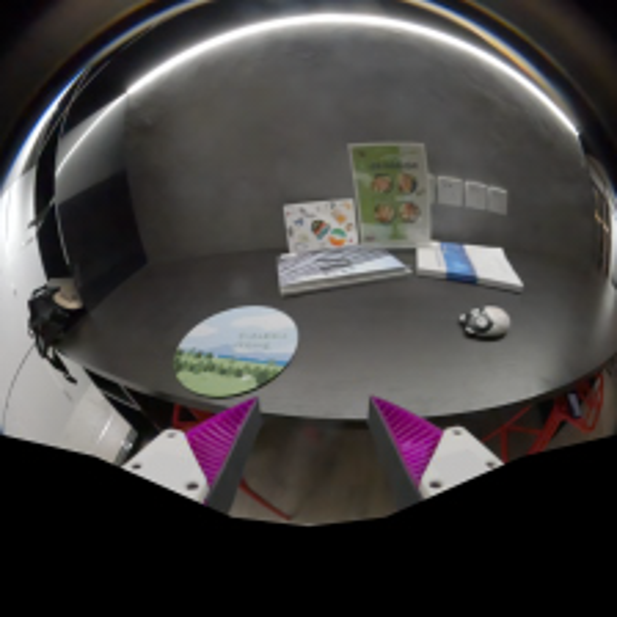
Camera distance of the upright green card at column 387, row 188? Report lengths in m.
0.576

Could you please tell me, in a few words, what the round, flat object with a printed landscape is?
A round mouse mat

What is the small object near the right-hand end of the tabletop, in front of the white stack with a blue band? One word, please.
Mouse

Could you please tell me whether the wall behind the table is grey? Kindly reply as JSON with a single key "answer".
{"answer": "yes"}

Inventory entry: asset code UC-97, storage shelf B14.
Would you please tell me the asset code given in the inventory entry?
The asset code is UC-97.

